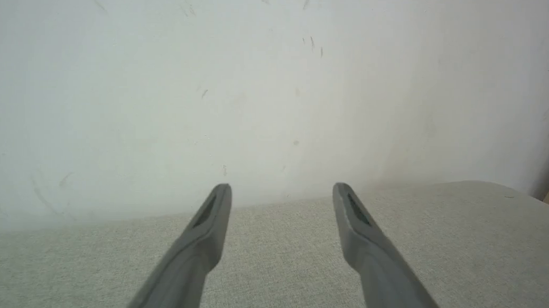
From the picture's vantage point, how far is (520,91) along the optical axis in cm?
57.7

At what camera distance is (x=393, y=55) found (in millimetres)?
432

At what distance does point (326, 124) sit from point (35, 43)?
40.6 centimetres

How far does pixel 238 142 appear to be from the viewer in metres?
0.423

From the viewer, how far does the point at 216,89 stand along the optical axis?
1.238ft

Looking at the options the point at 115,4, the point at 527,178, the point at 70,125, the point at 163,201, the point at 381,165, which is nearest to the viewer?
the point at 115,4

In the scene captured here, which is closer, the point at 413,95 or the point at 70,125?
the point at 70,125

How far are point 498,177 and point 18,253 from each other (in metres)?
1.019

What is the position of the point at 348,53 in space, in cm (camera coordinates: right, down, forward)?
(11.9, -16.2, 40.9)

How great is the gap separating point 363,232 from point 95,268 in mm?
248

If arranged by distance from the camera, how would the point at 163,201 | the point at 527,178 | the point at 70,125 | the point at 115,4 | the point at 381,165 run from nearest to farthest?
the point at 115,4 < the point at 70,125 < the point at 163,201 < the point at 381,165 < the point at 527,178

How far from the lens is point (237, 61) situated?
0.369 m

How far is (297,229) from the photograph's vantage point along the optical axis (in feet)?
0.930

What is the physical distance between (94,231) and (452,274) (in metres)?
0.361

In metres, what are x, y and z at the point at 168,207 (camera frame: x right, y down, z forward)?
(-0.173, 0.089, 0.437)

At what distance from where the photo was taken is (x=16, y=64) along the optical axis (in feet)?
0.994

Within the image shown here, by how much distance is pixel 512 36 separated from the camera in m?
0.494

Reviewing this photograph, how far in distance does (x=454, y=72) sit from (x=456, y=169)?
0.270 metres

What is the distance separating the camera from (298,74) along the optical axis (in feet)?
1.314

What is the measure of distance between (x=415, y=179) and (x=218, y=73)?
1.641ft

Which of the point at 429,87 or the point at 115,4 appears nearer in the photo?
the point at 115,4

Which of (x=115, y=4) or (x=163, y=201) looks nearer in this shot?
(x=115, y=4)

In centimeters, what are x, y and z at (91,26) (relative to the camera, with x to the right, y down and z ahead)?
(-21.4, -15.0, 30.7)
